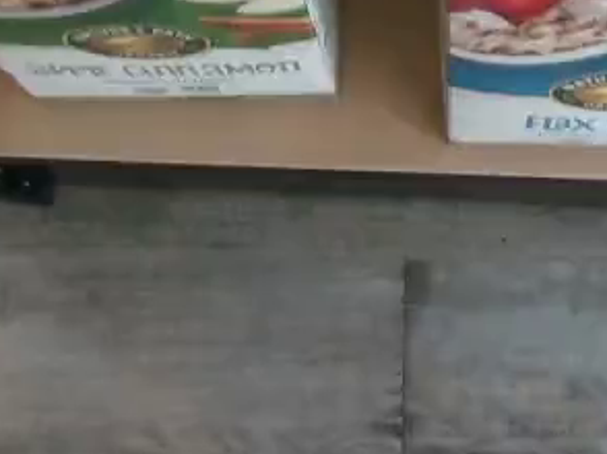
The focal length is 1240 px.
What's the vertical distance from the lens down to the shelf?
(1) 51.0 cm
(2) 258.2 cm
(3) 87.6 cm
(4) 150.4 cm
(1)
